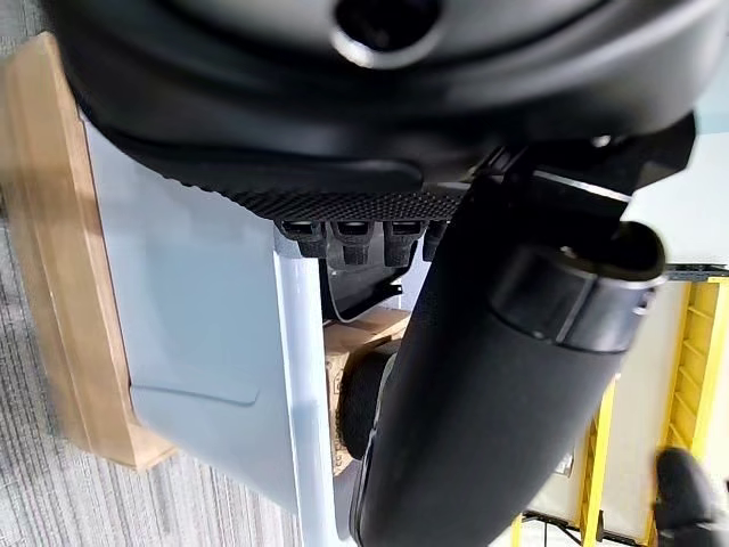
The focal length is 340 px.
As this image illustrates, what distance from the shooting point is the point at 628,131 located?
5.1 cm

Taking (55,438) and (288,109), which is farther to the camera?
(55,438)

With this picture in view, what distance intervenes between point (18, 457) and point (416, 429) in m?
0.66

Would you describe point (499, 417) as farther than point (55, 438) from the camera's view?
No

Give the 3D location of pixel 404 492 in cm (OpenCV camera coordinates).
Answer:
(0.5, 4.9, 8.3)

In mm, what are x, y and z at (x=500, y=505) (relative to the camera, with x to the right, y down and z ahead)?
(27, 50, 80)

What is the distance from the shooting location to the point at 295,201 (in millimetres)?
86

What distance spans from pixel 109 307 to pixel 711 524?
63.2 cm

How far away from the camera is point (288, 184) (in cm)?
6.5

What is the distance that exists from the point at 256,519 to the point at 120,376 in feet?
2.00

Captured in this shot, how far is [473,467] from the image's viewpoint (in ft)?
0.25

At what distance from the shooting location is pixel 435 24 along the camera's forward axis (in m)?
0.04

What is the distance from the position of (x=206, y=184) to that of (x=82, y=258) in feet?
1.66

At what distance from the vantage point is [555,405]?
68 mm

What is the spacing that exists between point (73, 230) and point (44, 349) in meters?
0.18

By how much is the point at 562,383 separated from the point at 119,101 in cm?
8.8

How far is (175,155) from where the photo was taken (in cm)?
5.8

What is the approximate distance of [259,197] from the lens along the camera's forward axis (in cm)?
8.4

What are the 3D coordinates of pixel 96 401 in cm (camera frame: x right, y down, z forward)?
(-40.0, 15.8, 48.0)

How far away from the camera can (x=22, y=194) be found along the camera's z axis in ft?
1.46

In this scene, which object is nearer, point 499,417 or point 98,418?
point 499,417

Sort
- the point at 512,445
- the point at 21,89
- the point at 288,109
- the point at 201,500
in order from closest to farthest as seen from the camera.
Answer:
1. the point at 288,109
2. the point at 512,445
3. the point at 21,89
4. the point at 201,500

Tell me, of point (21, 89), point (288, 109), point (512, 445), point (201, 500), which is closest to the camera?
point (288, 109)
